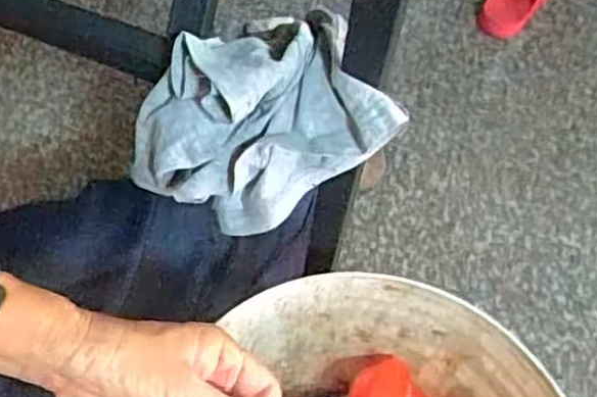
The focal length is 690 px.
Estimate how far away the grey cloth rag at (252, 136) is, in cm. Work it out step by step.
Edge pixels: (132, 181), (345, 21)
Real size ≈ 17.1 cm
Size in the image = √((345 - 132)² + (181 - 21)²) = 266 px
Depth = focal length · real size / size in the image = 690 · 17.1 / 266 = 44.4 cm
